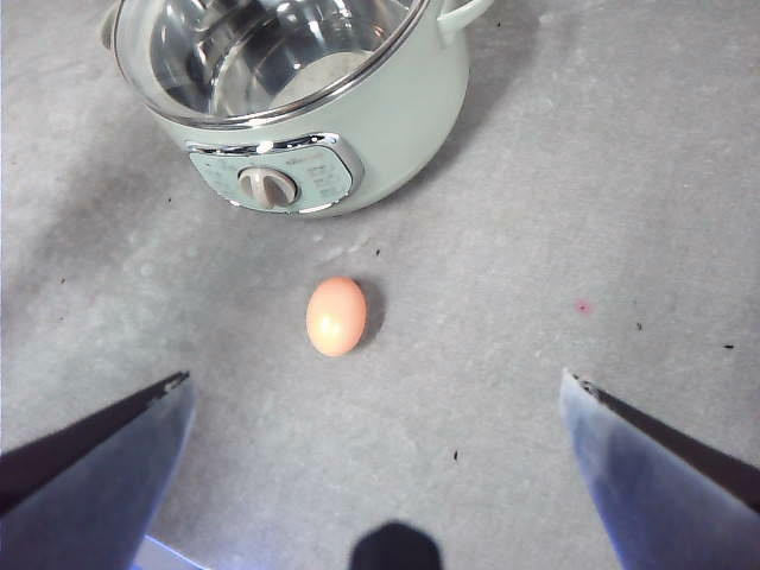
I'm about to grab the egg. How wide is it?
Roughly 42 mm.
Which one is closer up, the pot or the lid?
The pot.
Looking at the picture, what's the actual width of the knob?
Roughly 27 mm.
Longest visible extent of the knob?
Roughly 39 mm.
